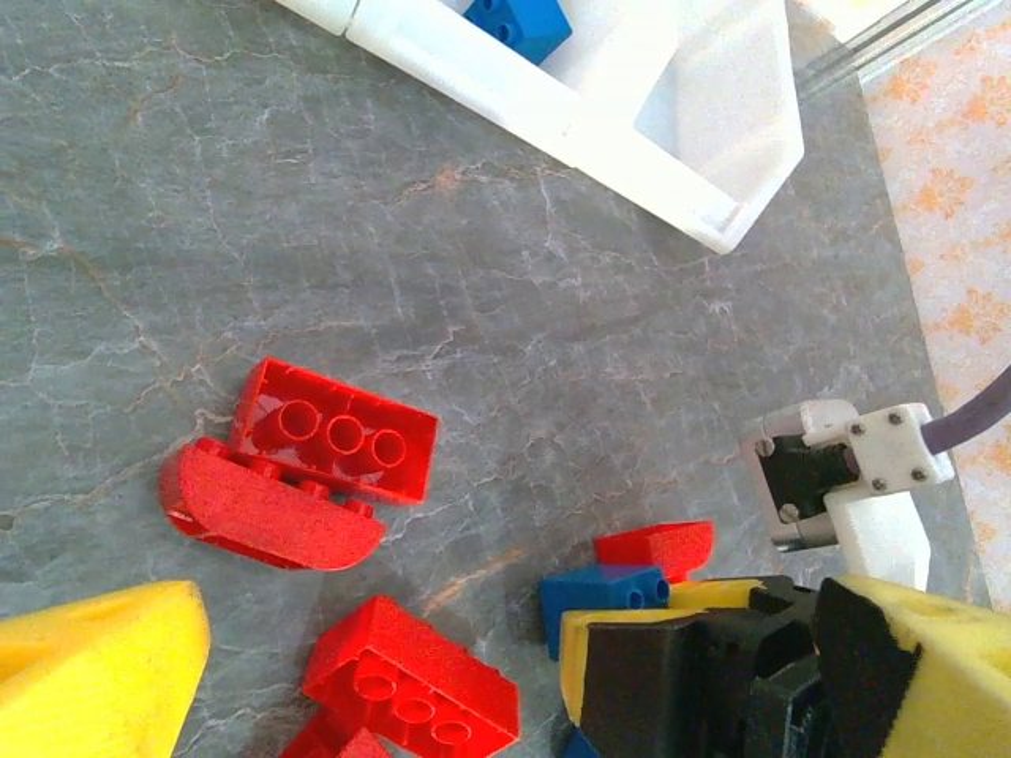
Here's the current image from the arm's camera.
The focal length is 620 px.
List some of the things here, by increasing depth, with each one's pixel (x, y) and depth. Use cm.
red toy brick: [212, 495], 16.5 cm
red toy brick: [384, 670], 18.6 cm
red toy brick: [345, 438], 20.7 cm
red toy brick: [675, 548], 26.9 cm
white plastic tray: [686, 109], 41.1 cm

